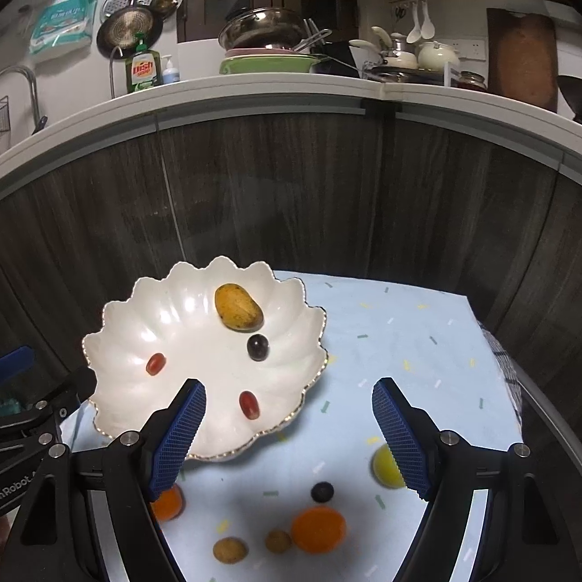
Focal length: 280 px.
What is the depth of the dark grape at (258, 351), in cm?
33.2
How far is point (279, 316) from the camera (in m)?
0.354
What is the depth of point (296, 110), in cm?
40.3
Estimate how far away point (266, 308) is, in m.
0.366
